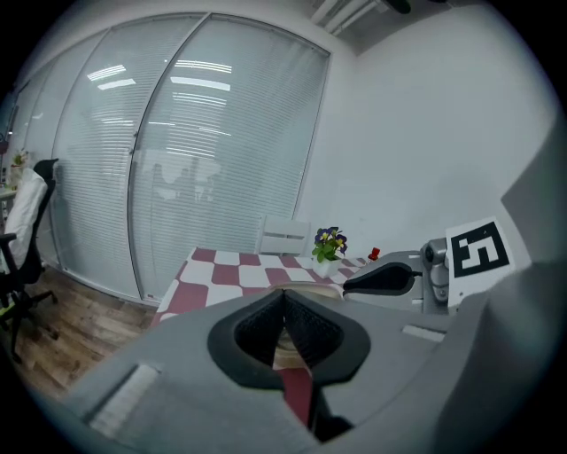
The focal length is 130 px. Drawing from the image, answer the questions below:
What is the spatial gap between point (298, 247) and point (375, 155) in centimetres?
76.3

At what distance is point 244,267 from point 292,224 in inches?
22.34

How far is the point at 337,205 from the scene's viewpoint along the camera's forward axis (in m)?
0.828

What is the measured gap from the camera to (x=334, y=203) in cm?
85.3

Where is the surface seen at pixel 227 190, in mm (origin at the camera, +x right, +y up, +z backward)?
(-321, 201, -718)

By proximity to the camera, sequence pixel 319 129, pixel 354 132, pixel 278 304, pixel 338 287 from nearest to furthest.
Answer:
pixel 278 304, pixel 338 287, pixel 354 132, pixel 319 129

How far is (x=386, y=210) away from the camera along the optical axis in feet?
1.878

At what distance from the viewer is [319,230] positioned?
402 millimetres

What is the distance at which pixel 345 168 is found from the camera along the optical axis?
2.571 ft

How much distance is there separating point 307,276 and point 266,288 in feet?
0.480

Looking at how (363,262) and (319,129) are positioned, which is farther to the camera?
(319,129)

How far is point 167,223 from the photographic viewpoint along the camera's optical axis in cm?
64.0

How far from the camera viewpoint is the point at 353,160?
0.741 metres

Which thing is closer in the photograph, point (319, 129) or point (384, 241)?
point (384, 241)

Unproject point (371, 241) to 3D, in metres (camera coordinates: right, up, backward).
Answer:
(0.466, -0.087, -0.630)

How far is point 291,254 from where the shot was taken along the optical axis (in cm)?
92.4

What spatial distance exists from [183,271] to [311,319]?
311mm

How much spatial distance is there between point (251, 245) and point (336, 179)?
0.717m

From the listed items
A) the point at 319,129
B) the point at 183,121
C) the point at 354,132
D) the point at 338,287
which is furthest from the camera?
the point at 319,129

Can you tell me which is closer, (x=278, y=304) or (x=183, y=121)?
(x=278, y=304)

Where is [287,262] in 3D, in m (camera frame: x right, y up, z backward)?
(0.014, -0.126, -0.436)

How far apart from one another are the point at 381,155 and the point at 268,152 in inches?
25.61

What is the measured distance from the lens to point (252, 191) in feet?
2.527
